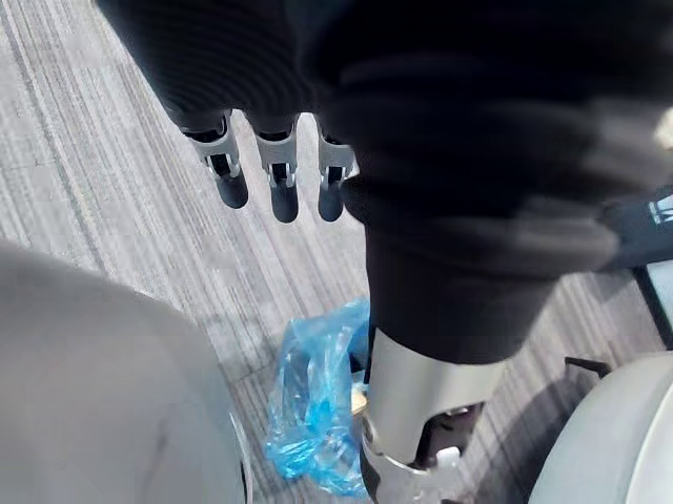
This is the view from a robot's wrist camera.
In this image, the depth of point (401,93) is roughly 51 mm.
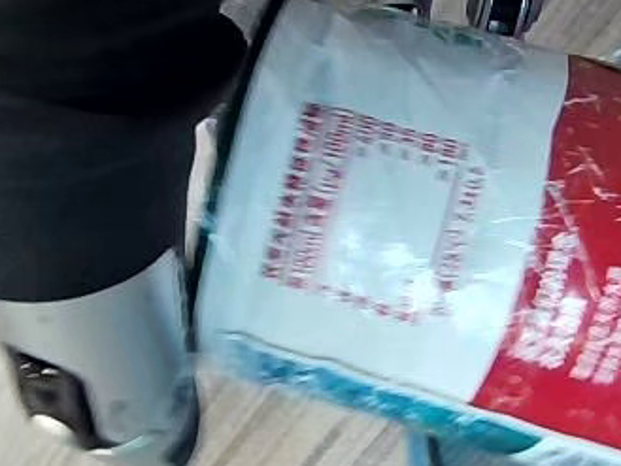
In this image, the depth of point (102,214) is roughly 63 mm.
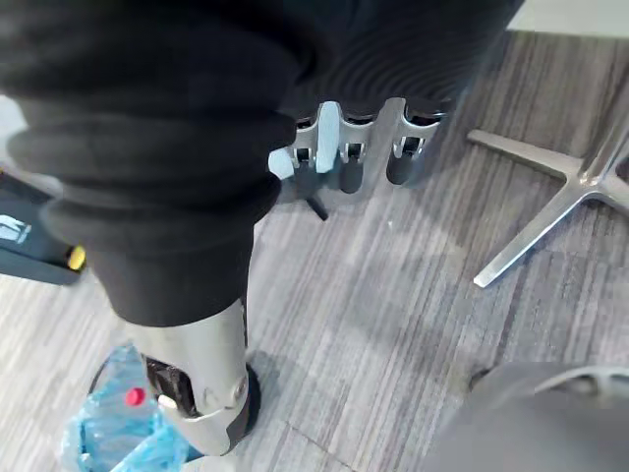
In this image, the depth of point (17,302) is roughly 1196 mm.
